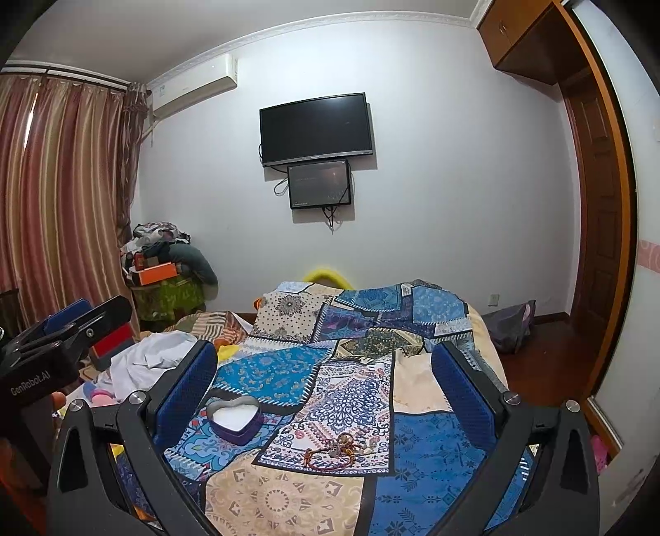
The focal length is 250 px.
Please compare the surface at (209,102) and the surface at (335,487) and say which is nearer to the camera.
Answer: The surface at (335,487)
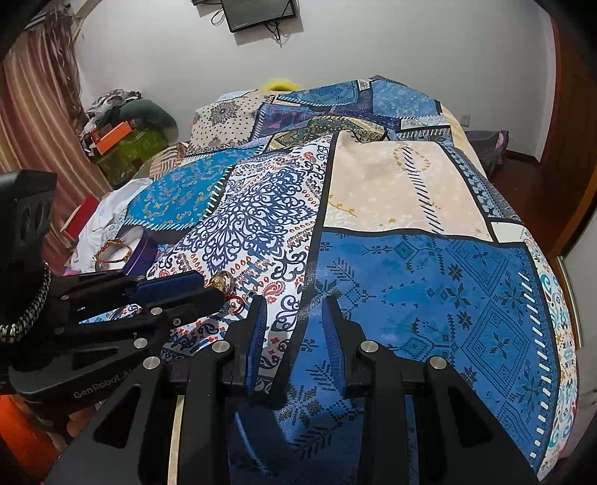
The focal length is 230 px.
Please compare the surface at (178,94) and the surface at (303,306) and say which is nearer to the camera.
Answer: The surface at (303,306)
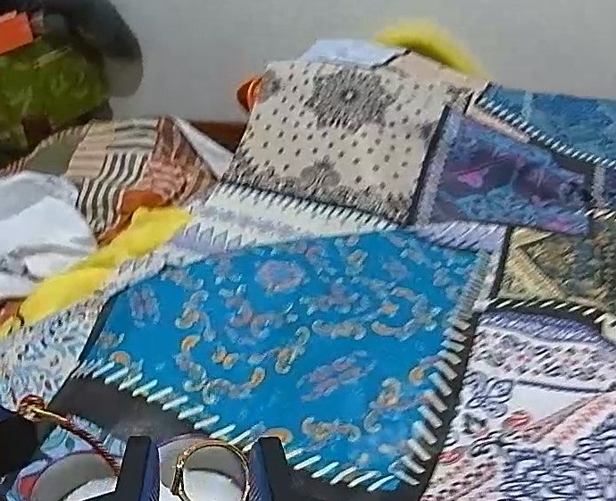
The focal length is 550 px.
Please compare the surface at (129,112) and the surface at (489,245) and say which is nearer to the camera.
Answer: The surface at (489,245)
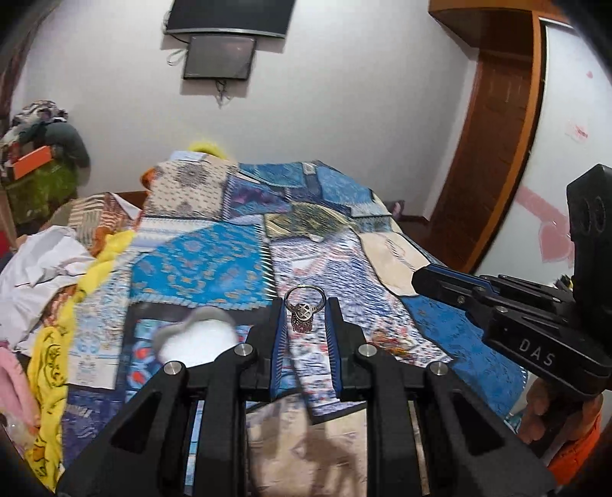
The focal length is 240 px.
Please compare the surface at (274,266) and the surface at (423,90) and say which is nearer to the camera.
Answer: The surface at (274,266)
